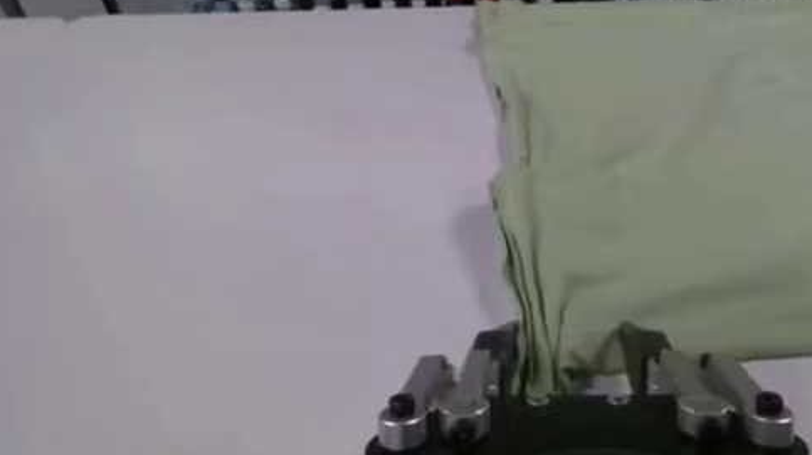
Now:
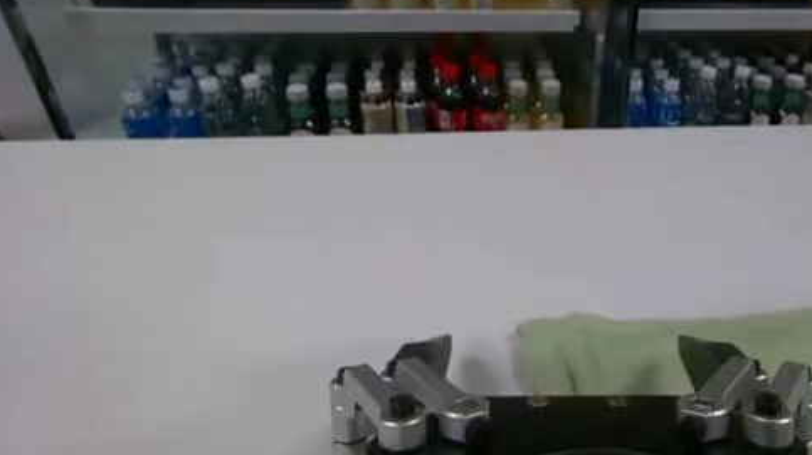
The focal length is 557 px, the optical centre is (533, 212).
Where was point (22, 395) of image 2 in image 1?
[223, 122]
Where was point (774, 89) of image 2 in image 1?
hidden
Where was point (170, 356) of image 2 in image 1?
[295, 109]
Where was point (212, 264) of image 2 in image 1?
[307, 73]
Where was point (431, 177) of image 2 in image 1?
[440, 32]
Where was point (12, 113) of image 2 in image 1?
hidden
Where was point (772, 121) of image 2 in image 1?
hidden
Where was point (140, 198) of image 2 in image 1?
[251, 44]
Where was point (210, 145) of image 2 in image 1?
[287, 16]
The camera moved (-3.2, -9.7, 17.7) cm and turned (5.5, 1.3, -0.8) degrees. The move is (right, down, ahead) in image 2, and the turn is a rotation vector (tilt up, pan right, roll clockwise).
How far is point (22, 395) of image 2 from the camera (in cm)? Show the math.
Same point in image 1: (223, 122)
Lens distortion: small
Corrected for the turn = (223, 122) rotated by (-5.5, -1.3, 0.8) degrees = (211, 171)
Disparity in y = 171 - 395 = -224 px
Pixels from centre = 171 - 212 = -41 px
Depth = (focal length * move down - pixels from centre * move ahead) / disparity = (557 * (-9.7) - (-41) * 17.7) / (-224) = (-5402.9 - (-725.7)) / (-224) = -4677.2 / (-224) = 20.9 cm
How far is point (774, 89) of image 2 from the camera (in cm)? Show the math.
Same point in image 1: hidden, so can't triangulate
Depth by eye ~ 128.7 cm
